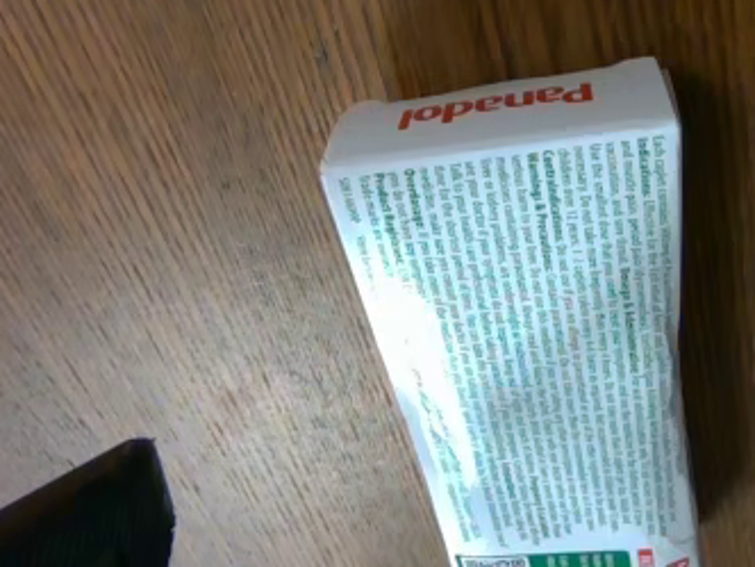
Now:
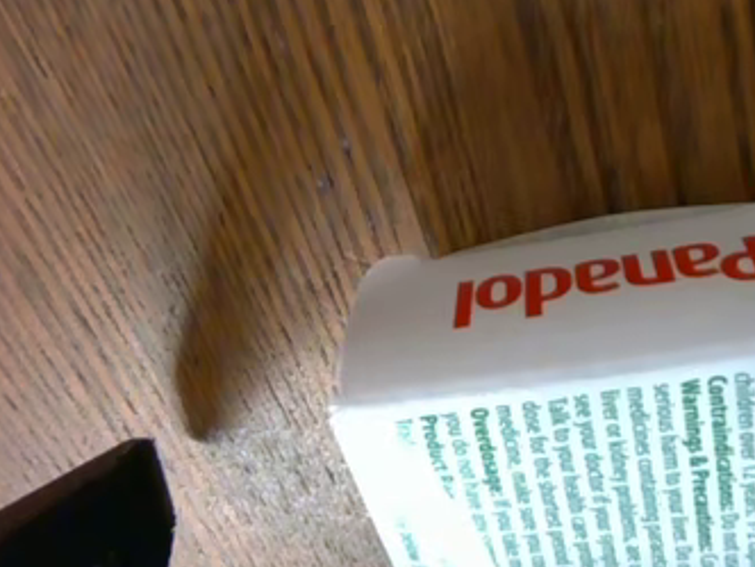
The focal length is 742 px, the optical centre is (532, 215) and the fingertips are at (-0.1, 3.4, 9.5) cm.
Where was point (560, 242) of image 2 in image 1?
[471, 91]
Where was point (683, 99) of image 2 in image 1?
[554, 3]
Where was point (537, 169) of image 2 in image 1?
[461, 50]
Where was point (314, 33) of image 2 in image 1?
out of view
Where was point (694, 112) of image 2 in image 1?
[562, 12]
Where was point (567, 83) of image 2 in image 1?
out of view
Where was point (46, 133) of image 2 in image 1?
[137, 17]
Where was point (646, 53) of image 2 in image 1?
out of view
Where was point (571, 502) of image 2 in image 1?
[465, 235]
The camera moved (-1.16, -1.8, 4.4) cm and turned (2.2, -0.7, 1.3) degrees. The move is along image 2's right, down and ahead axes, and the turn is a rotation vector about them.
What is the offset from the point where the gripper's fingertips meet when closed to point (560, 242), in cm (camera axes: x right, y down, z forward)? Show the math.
Same point in image 1: (471, 91)
Lens distortion: small
Without the rotation = (471, 91) rotated by (-2.2, 0.7, -1.3) degrees = (478, 122)
Disparity in y = 122 - 242 = -120 px
Pixels from centre = 122 - 215 = -93 px
Depth = (focal length * move down - pixels from centre * move ahead) / disparity = (742 * (-1.8) - (-93) * 4.4) / (-120) = (-1335.6 - (-409.2)) / (-120) = -926.4 / (-120) = 7.7 cm
Right of the camera = (x - centre x) * depth / focal length = (560 - 532) * 7.7 / 742 = 0.3 cm
Down from the camera = (y - centre y) * depth / focal length = (242 - 215) * 7.7 / 742 = 0.3 cm
Offset = (right, down, depth) - fingertips = (0.3, 0.3, 7.7) - (-0.1, 3.4, 9.5) = (0.4, -3.1, -1.8) cm
Would closing now pinch that exact spot? no
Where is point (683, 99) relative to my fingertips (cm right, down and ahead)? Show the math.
Same point in image 1: (554, 3)
Lens distortion: small
Without the rotation = (554, 3) rotated by (-2.2, 0.7, -1.3) degrees = (558, 33)
Disparity in x = 558 - 683 = -125 px
Pixels from centre = 558 - 532 = 26 px
Depth = (focal length * move right - pixels from centre * move ahead) / disparity = (742 * (-1.16) - 26 * 4.4) / (-125) = (-860.72 - 114.4) / (-125) = -975.12 / (-125) = 7.8 cm
Right of the camera = (x - centre x) * depth / focal length = (683 - 532) * 7.8 / 742 = 1.6 cm
Down from the camera = (y - centre y) * depth / focal length = (99 - 215) * 7.8 / 742 = -1.2 cm
Offset = (right, down, depth) - fingertips = (1.6, -1.2, 7.8) - (-0.1, 3.4, 9.5) = (1.7, -4.6, -1.7) cm
Would closing now pinch that exact spot? no
